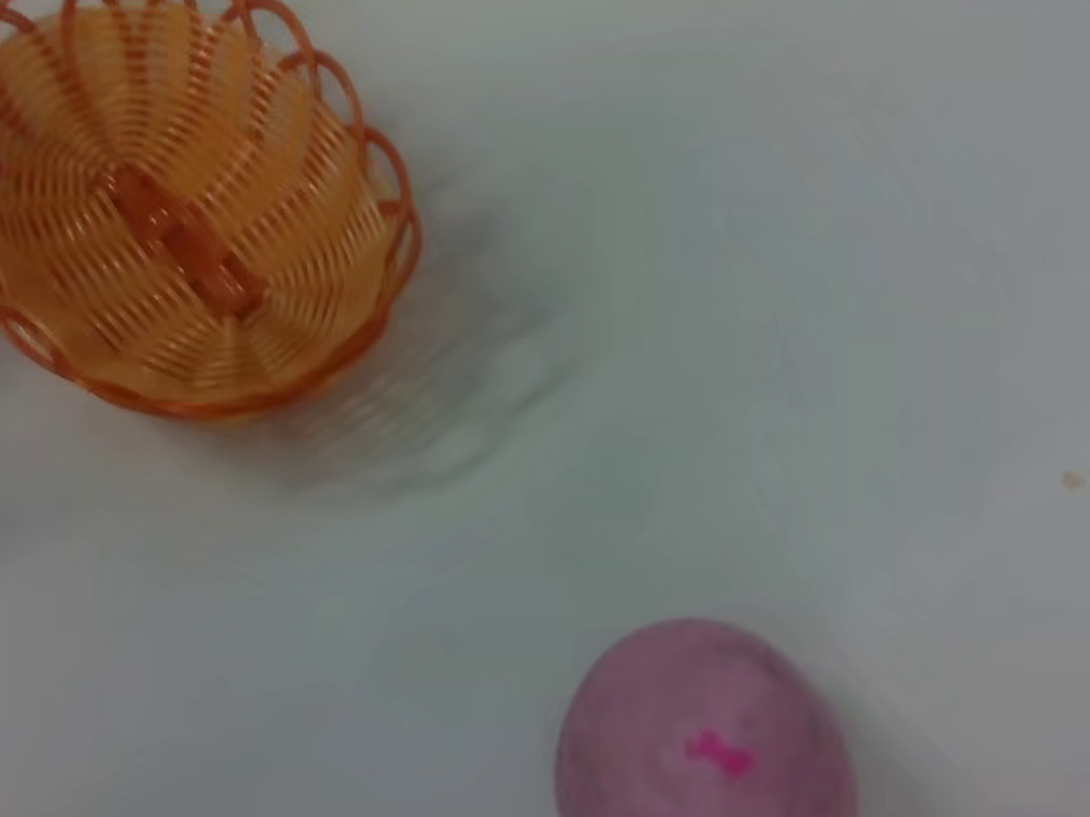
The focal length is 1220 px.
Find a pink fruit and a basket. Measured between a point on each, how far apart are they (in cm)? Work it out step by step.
Pink fruit: pixel (706, 787), depth ≈ 25.6 cm
Basket: pixel (189, 237), depth ≈ 38.3 cm
Difference in the image plane ≈ 19.1 cm
Depth difference = 38.3 − 25.6 = 12.7 cm
Straight-line distance = √(difference in the image plane² + depth difference²) = √(19.1² + 12.7²) = 22.9 cm
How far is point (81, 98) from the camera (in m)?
0.400
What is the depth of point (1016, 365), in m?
0.347
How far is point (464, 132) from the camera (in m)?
0.409
